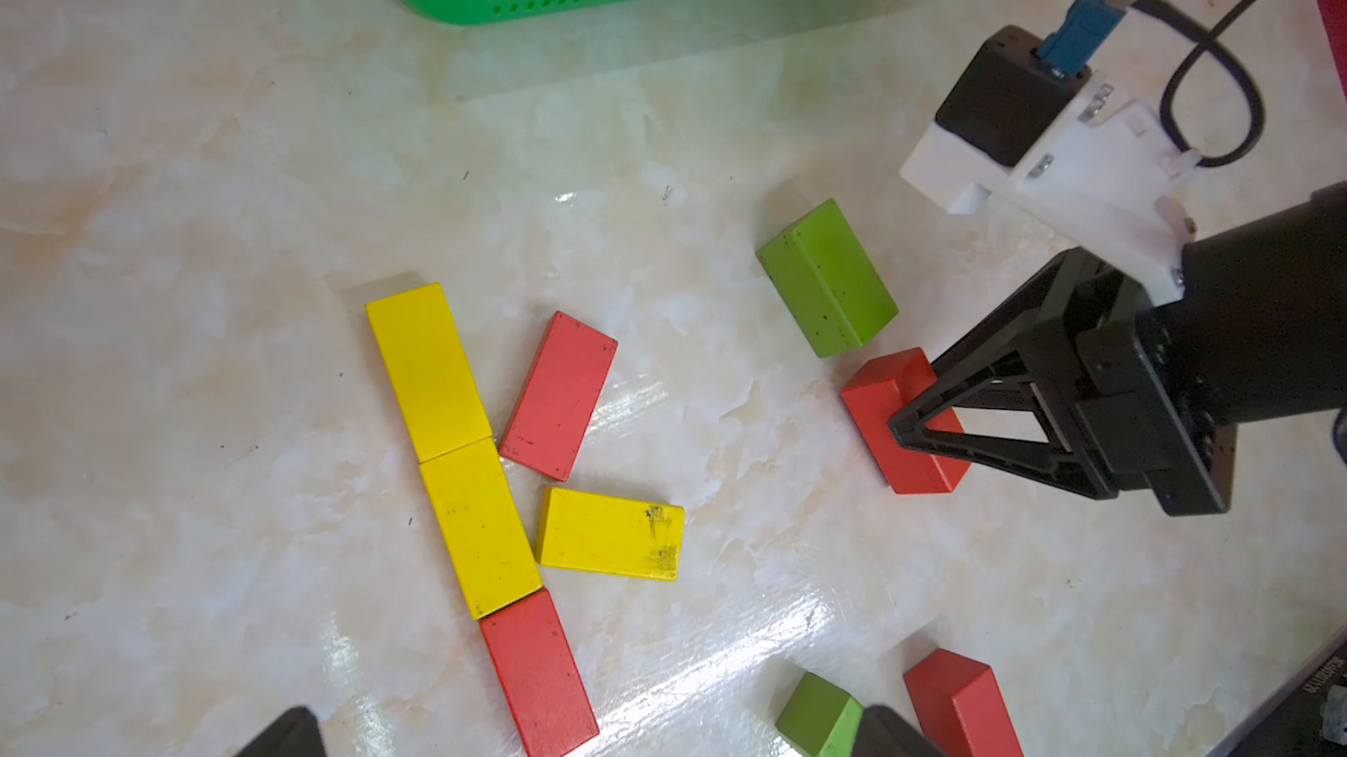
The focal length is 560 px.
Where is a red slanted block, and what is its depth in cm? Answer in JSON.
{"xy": [559, 396], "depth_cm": 23.0}
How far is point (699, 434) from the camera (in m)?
0.262
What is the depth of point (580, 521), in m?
0.228
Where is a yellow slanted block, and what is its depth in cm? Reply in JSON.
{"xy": [609, 535], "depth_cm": 23.1}
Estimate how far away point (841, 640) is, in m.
0.277
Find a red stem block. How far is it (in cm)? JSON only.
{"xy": [538, 677], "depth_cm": 21.9}
